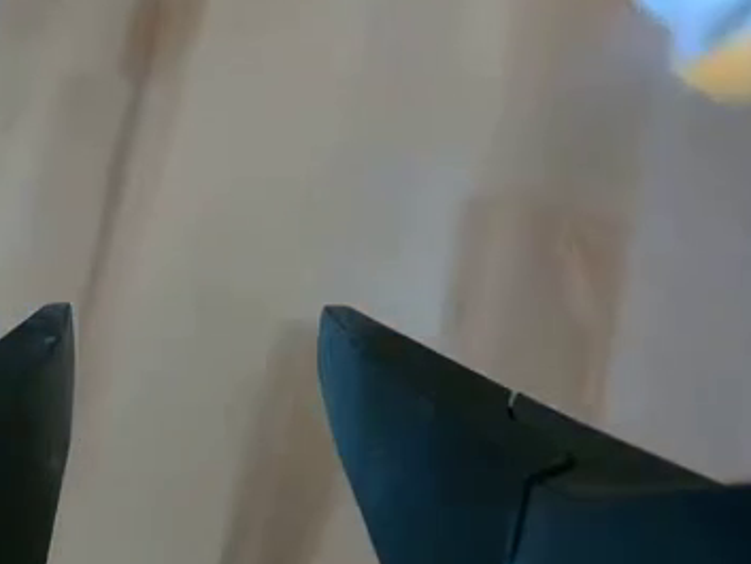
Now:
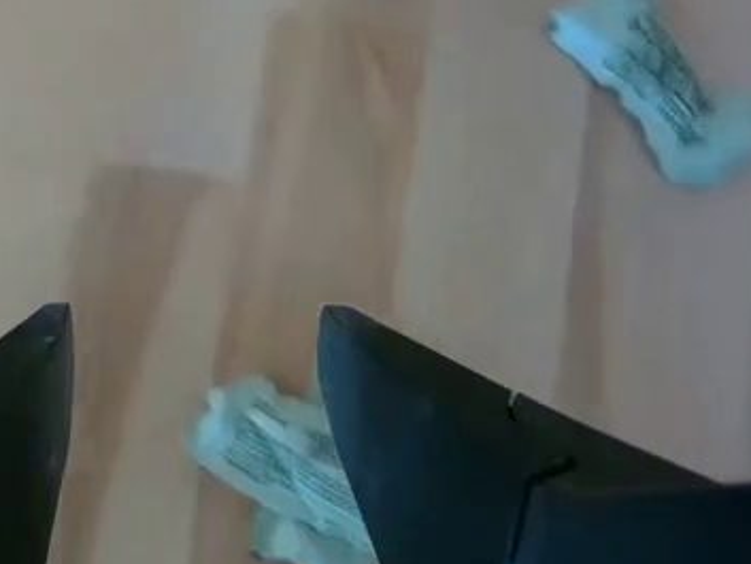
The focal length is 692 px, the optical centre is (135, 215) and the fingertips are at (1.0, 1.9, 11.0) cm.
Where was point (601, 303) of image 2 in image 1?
out of view
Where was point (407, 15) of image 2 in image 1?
[607, 203]
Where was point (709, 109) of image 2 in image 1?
out of view
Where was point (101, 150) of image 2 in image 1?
[287, 307]
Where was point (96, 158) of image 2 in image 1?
[281, 318]
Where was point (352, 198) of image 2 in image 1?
[548, 381]
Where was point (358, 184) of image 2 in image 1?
[555, 367]
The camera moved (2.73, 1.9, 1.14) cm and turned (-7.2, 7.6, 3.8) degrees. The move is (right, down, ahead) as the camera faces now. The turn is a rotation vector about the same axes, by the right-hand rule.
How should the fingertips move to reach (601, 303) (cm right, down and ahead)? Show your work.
Same point in image 1: out of view, so can't triangulate
Depth ≈ 17.8 cm
Right of the camera = (x − centre x) × depth ÷ focal length = (601 − 135) × 17.8 ÷ 692 = 12.0 cm
Down from the camera = (y − centre y) × depth ÷ focal length = (303 − 215) × 17.8 ÷ 692 = 2.3 cm
From the fingertips = (right, down, depth) − fingertips = (12.0, 2.3, 17.8) − (1.0, 1.9, 11.0) = (11.0, 0.4, 6.8) cm
Between the fingers? no
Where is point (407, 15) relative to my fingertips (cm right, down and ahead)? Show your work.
Same point in image 1: (607, 203)
Lens distortion: small
Corrected for the turn = (607, 203) rotated by (7.2, -7.6, -3.8) degrees = (483, 93)
Disparity in y = 93 − 15 = 78 px
Pixels from centre = 93 − 215 = -122 px
Depth = (focal length × move down − pixels from centre × move ahead) ÷ disparity = (692 × 1.9 − (-122) × 1.14) ÷ 78 = (1314.8 − (-139.08)) ÷ 78 = 1453.88 ÷ 78 = 18.6 cm
Right of the camera = (x − centre x) × depth ÷ focal length = (407 − 135) × 18.6 ÷ 692 = 7.3 cm
Down from the camera = (y − centre y) × depth ÷ focal length = (15 − 215) × 18.6 ÷ 692 = -5.4 cm
From the fingertips = (right, down, depth) − fingertips = (7.3, -5.4, 18.6) − (1.0, 1.9, 11.0) = (6.3, -7.3, 7.6) cm
Between the fingers? no
